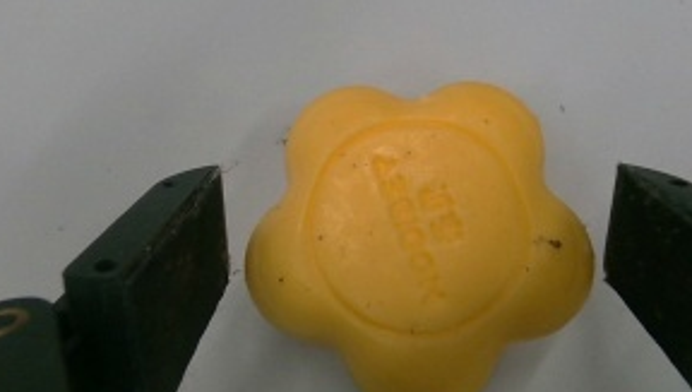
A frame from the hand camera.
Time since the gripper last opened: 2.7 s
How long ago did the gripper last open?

2.7 s ago

How much depth separates the yellow flower-shaped soap at 419,248 from pixel 181,138? Answer in a sentence.

Pixel 181,138 sits 46 millimetres further back.

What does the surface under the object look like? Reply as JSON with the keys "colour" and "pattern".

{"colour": "light grey", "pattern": "plain"}

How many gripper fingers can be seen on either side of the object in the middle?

Two fingers

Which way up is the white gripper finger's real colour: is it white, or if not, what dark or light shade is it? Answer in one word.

Dark

